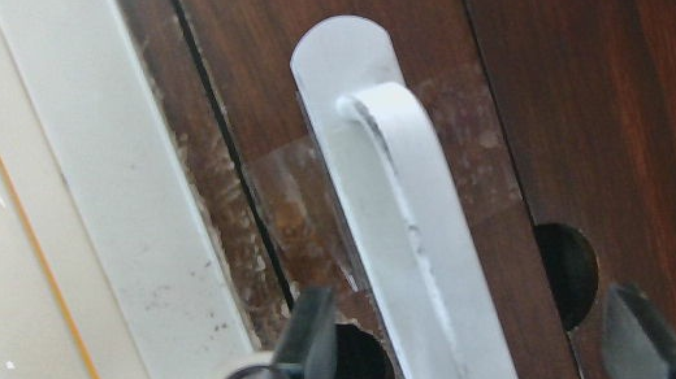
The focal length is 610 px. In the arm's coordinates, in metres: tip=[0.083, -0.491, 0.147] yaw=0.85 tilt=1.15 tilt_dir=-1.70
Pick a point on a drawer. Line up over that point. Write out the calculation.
Drawer: at (559, 38)
Spot straight below the gripper: (468, 298)
Gap right in the image: about -0.057 m, ignoring height (the point only appears right of the landing spot because of the viewpoint)
Gap up in the image: about 0.028 m
Image right, in the arm's axes = (cos(yaw), sin(yaw)) = (cos(0.85), sin(0.85)) = (0.660, 0.751)
Image up, in the arm's axes = (-sin(yaw), cos(yaw)) = (-0.751, 0.660)
Move = gap right * image right + gap up * image up = -0.057 * (0.660, 0.751) + 0.028 * (-0.751, 0.660) = (-0.059, -0.024) m
Target = tip + move = (0.083, -0.491) + (-0.059, -0.024) = (0.024, -0.515) m
Length of the move = sqrt((-0.059)^2 + (-0.024)^2) = 0.064 m
Already lined up (within 0.02 m)? 0.064 >= 0.02, so no
